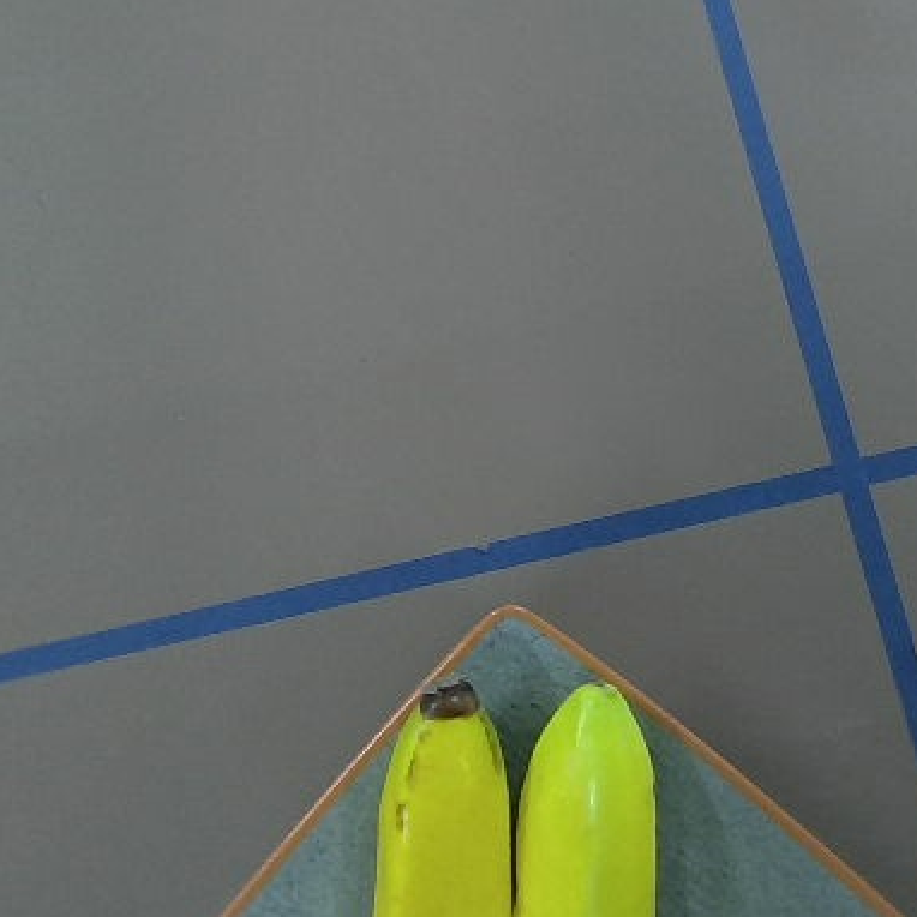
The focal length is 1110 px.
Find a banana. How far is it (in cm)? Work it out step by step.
Location: (442, 829)
Edges: (380, 810), (507, 810)
Size in the image = 507 - 380 = 127 px
Actual size ≈ 3.6 cm
Depth = focal length * actual size / size in the image = 1110 * 3.6 / 127 = 31.5 cm
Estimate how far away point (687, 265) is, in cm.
42.4
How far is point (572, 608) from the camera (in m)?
0.397
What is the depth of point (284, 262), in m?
0.434
